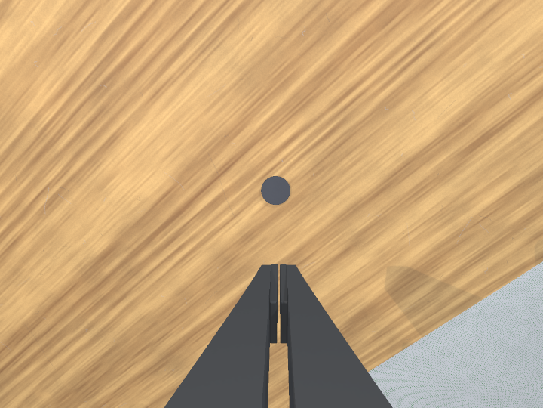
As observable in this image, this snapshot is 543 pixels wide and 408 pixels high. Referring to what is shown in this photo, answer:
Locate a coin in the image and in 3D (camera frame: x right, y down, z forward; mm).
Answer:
[275,190], at (3, -10, 216)

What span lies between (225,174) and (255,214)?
0.036m

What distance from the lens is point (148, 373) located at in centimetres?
26.8

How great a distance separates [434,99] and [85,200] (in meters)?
0.258

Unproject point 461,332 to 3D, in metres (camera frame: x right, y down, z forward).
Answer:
(0.838, 0.568, 1.321)

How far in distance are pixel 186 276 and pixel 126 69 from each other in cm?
15.5

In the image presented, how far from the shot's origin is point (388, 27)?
187mm

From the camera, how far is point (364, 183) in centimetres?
21.5

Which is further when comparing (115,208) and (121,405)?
(121,405)

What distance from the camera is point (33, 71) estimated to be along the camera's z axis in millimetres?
199

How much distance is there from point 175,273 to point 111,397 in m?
0.147

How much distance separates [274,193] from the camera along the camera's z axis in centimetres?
21.7

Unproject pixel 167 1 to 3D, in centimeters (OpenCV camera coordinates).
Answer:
(-6.5, -12.6, 18.6)

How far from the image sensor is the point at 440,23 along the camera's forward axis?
0.186 metres

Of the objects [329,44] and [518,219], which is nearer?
[329,44]

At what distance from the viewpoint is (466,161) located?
209mm

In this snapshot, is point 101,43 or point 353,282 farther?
point 353,282

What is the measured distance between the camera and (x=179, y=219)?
0.742 ft
